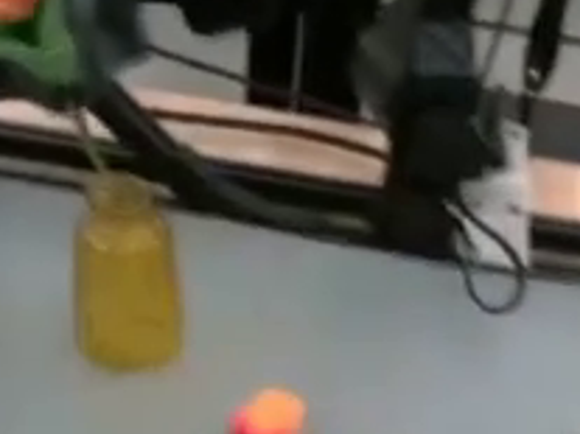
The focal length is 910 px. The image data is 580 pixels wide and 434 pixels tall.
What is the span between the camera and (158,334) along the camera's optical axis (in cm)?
55.5

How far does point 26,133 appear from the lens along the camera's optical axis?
0.728 meters

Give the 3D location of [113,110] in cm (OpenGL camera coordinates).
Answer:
(-11.2, 6.7, -61.7)

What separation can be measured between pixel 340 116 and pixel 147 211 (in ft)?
1.009

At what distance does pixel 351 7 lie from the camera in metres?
0.938

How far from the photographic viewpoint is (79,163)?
722 mm

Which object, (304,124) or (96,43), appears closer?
(96,43)

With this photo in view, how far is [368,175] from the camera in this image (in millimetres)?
722

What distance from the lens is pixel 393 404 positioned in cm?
55.2

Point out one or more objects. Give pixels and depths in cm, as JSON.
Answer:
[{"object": "yellow vase", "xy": [127, 284], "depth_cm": 53.4}]

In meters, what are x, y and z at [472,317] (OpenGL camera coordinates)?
(0.129, -0.071, -0.623)

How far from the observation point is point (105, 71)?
367 millimetres

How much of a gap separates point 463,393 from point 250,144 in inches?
11.26

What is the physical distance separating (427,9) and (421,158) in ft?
0.304

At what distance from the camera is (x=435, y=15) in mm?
559

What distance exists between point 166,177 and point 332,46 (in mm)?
382
